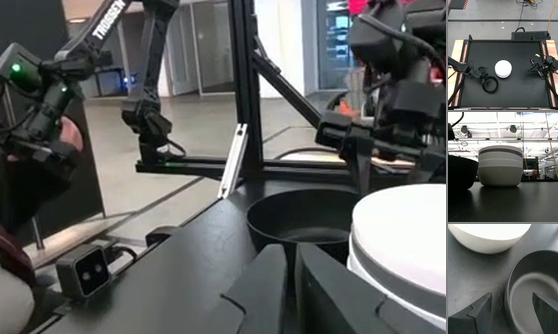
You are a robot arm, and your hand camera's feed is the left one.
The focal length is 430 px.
The front-to-back separation from the spot at <357, 291> back to the spot at <148, 204> is 3146 mm.
The distance separating the spot at <288, 17> and the spot at <85, 326> is roughly 4940 mm.
Looking through the camera, the spot at <325, 182> is about 749 mm away.
